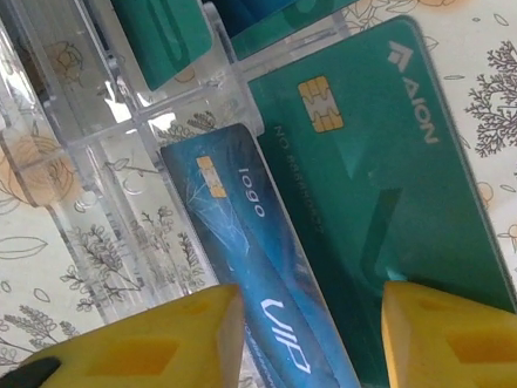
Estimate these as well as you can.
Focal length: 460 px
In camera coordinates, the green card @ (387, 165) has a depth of 8.6 centimeters.
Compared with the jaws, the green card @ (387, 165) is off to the right.
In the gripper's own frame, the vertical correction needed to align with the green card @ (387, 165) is 2.9 centimeters up.
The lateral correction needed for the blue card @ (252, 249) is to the left.
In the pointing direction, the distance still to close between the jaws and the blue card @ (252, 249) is 1.6 centimeters.
